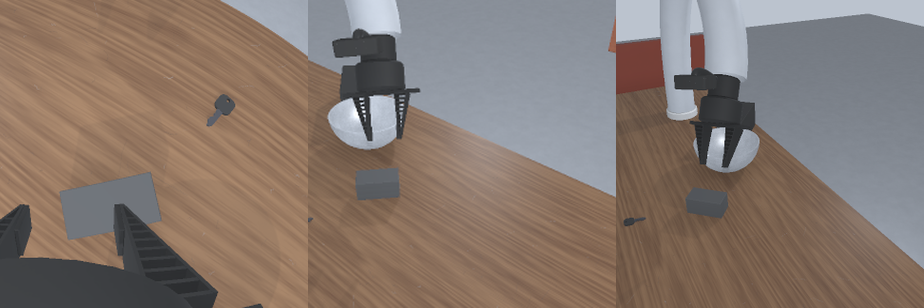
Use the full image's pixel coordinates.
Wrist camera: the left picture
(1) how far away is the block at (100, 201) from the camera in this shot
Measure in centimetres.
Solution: ~19.8 cm
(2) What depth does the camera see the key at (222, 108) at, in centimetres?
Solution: ~26.3 cm
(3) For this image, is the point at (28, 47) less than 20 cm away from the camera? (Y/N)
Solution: N
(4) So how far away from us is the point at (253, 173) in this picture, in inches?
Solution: ~10.0 in
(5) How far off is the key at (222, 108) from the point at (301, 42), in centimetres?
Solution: ~123.6 cm
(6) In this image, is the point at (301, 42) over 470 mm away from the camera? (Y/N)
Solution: Y
